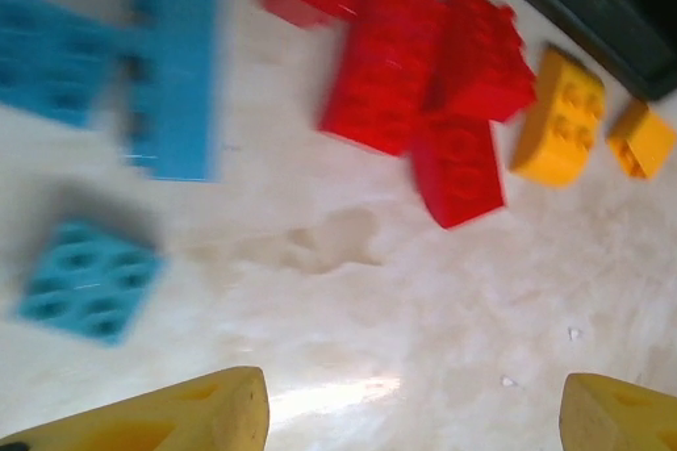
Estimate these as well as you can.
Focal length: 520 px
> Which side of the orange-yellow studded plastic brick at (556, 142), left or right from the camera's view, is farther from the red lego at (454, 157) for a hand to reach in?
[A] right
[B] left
[A] right
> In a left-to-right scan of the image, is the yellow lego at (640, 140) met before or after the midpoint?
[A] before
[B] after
[B] after
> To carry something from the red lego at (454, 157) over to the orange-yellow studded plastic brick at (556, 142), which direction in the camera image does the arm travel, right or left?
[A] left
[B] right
[B] right
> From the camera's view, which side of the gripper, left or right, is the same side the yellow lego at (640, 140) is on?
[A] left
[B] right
[B] right
